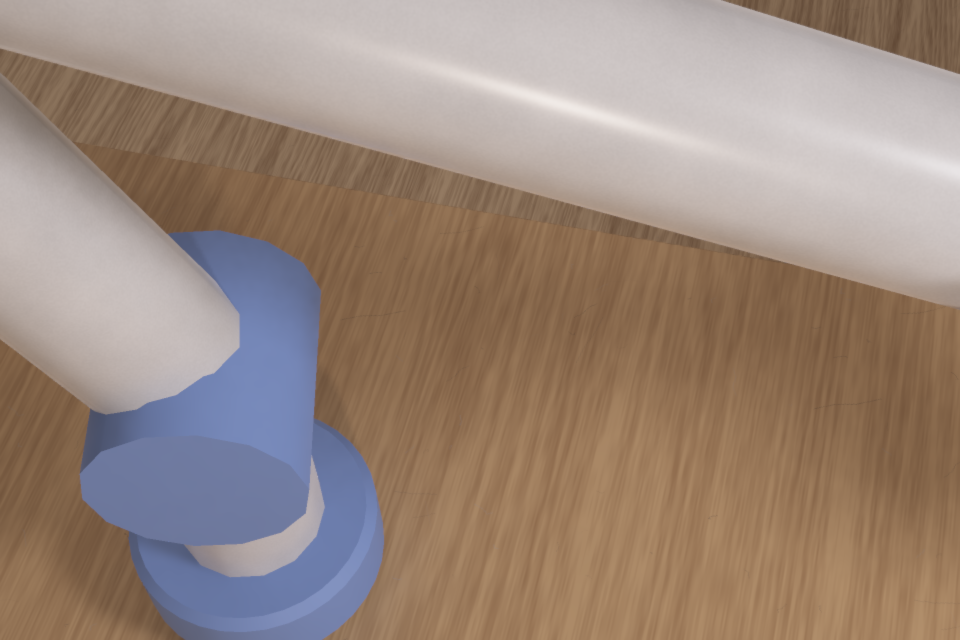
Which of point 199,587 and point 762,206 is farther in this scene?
point 199,587

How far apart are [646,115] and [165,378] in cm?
19.9

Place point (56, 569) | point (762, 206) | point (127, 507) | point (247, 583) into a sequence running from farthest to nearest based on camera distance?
point (56, 569) → point (247, 583) → point (127, 507) → point (762, 206)

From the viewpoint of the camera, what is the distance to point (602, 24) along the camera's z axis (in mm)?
344

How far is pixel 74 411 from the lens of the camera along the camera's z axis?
67.1cm

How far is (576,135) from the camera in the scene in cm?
34.7

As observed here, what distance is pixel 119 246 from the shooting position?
445 millimetres

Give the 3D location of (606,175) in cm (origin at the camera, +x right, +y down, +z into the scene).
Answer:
(3.0, -3.5, 35.5)

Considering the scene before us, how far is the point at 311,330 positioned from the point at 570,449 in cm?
16.3

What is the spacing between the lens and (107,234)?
0.440 metres

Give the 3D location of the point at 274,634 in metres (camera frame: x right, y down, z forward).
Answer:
(-0.080, 0.123, 0.576)

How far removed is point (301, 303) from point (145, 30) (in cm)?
20.4

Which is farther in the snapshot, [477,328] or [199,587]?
[477,328]

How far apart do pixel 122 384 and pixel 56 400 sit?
223mm

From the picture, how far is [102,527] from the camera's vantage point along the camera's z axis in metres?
0.636

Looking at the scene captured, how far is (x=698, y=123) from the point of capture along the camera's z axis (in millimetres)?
349

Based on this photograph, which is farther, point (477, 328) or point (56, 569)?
point (477, 328)

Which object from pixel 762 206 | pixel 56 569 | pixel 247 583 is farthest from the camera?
pixel 56 569

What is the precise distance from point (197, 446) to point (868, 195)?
229 millimetres

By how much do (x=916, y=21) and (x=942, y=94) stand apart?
68.03 inches

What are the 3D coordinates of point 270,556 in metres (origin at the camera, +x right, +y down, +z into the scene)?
(-0.081, 0.091, 0.572)

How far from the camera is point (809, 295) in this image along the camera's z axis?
688 mm

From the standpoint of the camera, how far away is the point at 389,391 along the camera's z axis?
2.194 feet
